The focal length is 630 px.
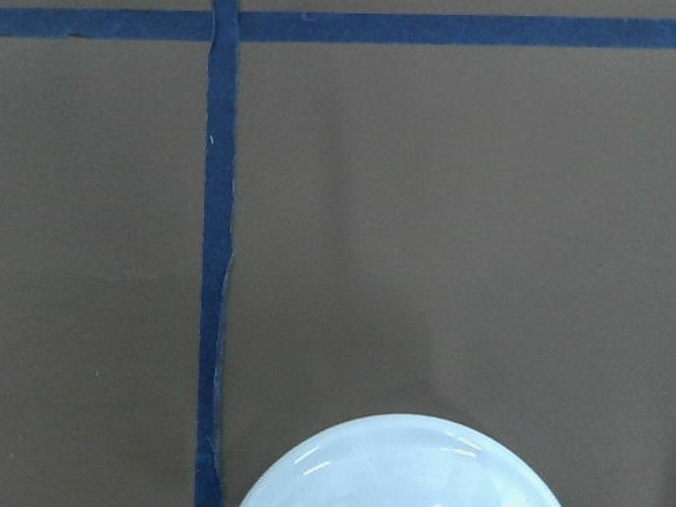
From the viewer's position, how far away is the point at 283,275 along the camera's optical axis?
0.659ft

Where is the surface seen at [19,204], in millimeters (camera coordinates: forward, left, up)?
(206, 102, 16)

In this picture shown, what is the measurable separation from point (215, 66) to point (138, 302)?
0.080 metres

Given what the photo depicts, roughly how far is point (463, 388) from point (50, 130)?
0.156 m

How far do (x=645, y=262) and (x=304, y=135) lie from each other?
0.116 m

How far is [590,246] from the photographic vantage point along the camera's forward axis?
0.196m

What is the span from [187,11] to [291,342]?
112 mm

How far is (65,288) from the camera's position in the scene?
205 mm

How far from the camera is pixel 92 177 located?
205 millimetres

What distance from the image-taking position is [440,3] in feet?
0.661

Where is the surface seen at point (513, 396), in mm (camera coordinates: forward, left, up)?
(196, -55, -45)

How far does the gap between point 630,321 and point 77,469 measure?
18.1 centimetres

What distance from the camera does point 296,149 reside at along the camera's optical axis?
20.2cm

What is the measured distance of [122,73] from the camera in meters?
0.206

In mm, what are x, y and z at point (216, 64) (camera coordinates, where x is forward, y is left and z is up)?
(204, 39, 61)

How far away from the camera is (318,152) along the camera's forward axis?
0.662 ft

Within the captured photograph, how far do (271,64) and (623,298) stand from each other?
0.444 ft

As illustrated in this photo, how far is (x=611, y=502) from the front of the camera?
0.193 m
